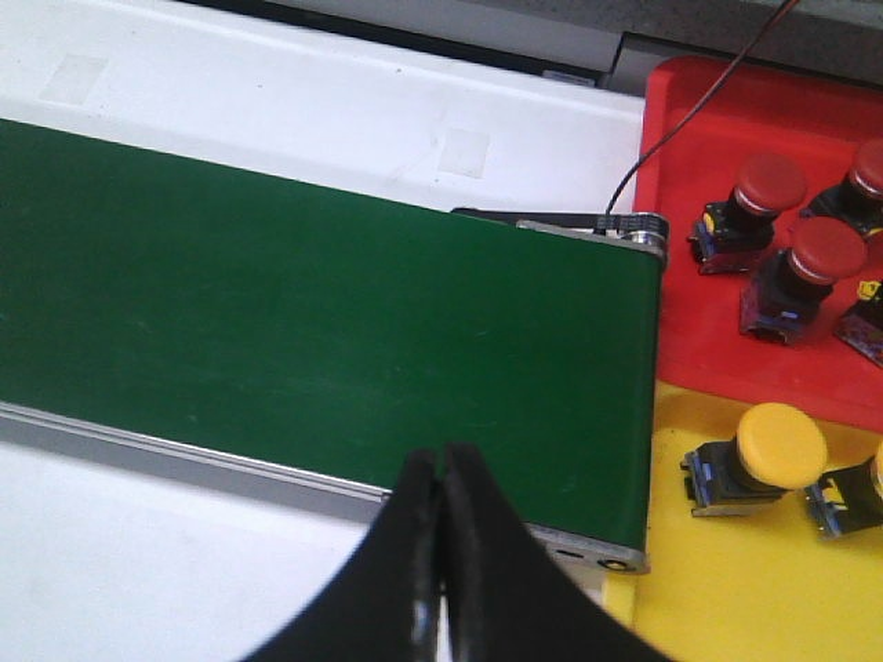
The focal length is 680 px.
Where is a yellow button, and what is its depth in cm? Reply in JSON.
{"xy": [782, 448], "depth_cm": 29.3}
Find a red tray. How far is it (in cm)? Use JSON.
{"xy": [810, 120], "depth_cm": 47.4}
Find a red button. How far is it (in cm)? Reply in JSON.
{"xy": [770, 179], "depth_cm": 36.5}
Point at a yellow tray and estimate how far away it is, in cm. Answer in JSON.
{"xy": [755, 589], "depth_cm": 33.8}
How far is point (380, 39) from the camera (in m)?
0.52
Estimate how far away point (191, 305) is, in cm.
32.1
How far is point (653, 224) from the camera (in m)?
0.36
